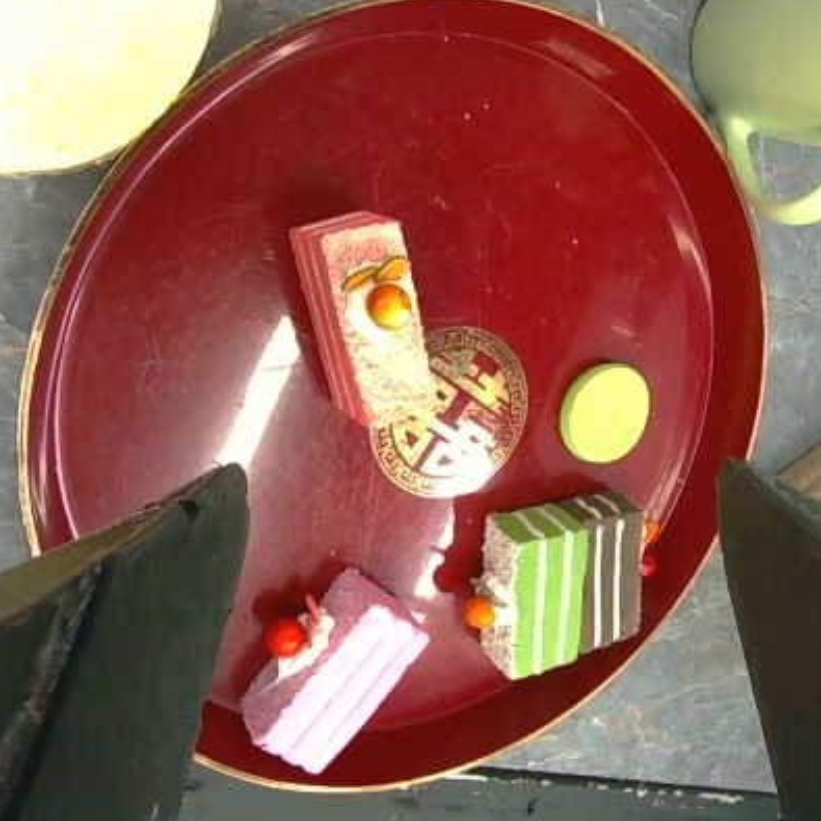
Would telling the robot to swing its gripper rightward in the camera frame send it toward it or away from it, with respect to the pink pastry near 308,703?
A. toward it
B. away from it

B

Scanning sideways across the image, starting from which edge, right or left, would the red tray near 558,188 turn up later?
A. left
B. right

A

